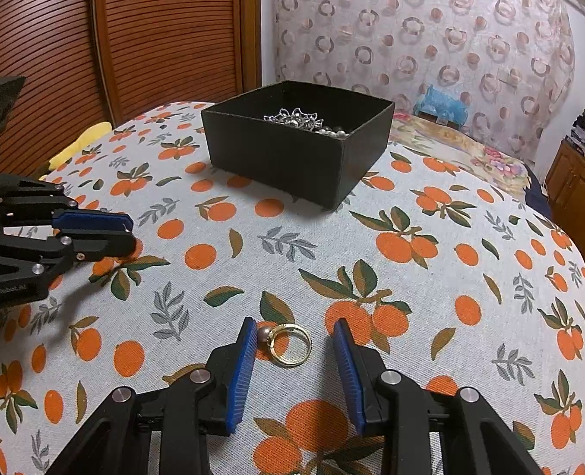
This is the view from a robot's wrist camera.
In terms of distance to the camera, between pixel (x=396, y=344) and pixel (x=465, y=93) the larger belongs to pixel (x=465, y=93).
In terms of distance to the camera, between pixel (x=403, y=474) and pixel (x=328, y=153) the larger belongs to pixel (x=328, y=153).
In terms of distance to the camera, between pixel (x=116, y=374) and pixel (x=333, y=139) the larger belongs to pixel (x=333, y=139).
